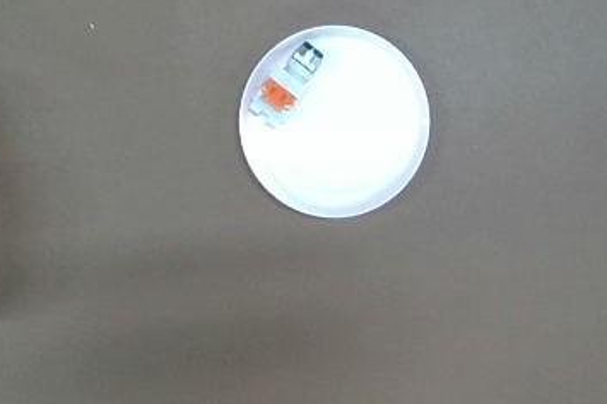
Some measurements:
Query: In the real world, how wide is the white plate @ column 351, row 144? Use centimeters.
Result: 18.3 cm.
